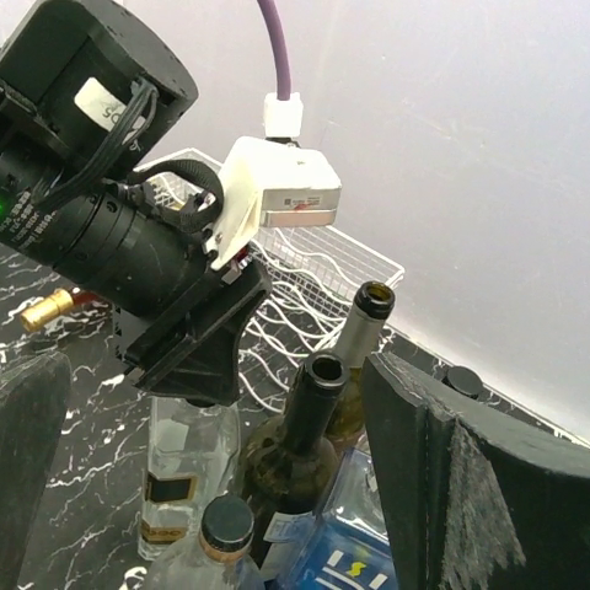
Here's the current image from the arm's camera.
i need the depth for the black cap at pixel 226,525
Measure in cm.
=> 28.2 cm.
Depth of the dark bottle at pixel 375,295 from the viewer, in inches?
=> 15.8 in.
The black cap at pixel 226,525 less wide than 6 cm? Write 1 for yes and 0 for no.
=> 1
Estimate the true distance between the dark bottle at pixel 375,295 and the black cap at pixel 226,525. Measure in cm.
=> 20.2 cm.
